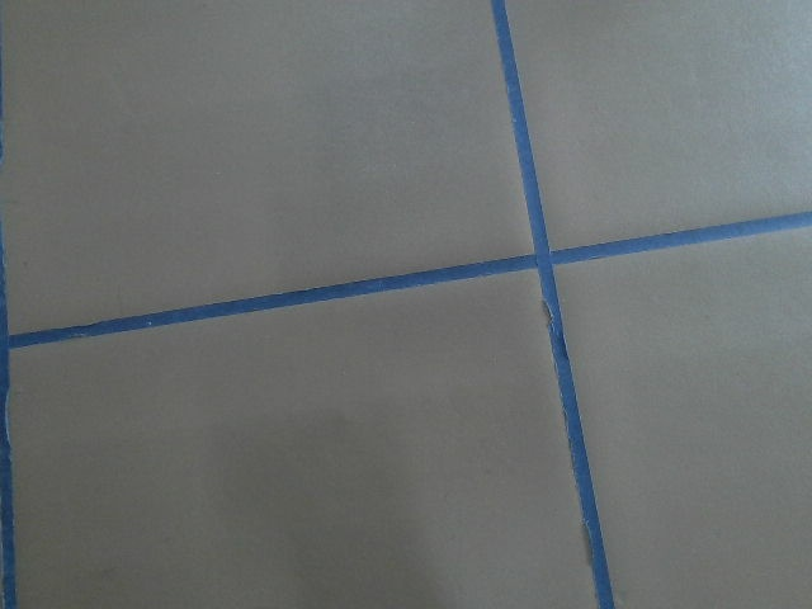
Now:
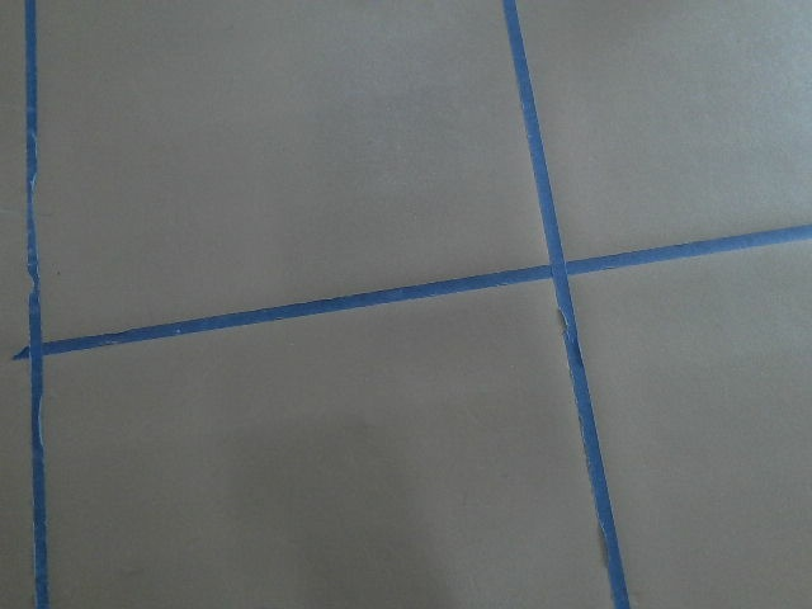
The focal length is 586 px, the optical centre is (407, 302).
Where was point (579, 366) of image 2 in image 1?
[564, 359]
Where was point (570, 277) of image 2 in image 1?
[555, 267]
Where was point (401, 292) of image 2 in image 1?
[381, 283]
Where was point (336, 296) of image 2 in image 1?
[313, 287]
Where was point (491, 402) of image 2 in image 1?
[473, 397]
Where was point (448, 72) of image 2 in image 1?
[430, 54]
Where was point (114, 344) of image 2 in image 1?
[83, 337]
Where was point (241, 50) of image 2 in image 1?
[215, 30]
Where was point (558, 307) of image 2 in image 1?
[543, 298]
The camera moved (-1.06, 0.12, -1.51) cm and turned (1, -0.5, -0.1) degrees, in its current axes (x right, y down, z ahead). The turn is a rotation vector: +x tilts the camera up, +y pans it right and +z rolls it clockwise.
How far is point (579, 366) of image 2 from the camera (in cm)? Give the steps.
Match in image 1: (564, 359)
Lens distortion: small
Without the rotation = (564, 359) rotated by (-1, 0.5, 0.1) degrees = (570, 370)
Disparity in x = 570 - 579 = -9 px, too small to triangulate
Depth ≈ 41.7 cm
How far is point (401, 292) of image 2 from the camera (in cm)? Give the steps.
Match in image 1: (381, 283)
Lens distortion: small
Without the rotation = (381, 283) rotated by (-1, 0.5, 0.1) degrees = (386, 293)
Disparity in x = 386 - 401 = -15 px
Pixels from centre = 386 - 407 = -21 px
Depth = (focal length · move right - pixels from centre · move ahead) / disparity = (586 · (-1.06) - (-21) · (-1.51)) / (-15) = (-621.16 - 31.71) / (-15) = -652.87 / (-15) = 43.5 cm
